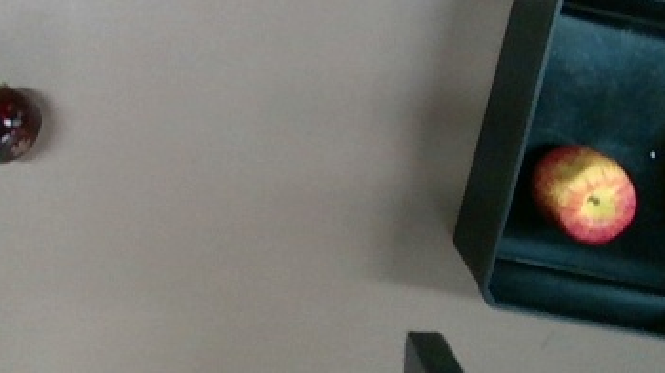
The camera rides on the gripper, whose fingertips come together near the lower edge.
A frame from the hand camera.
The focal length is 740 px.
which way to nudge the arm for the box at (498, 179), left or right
Right.
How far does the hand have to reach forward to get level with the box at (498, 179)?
0.380 m.
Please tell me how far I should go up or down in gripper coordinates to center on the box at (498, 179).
Down by 0.036 m.
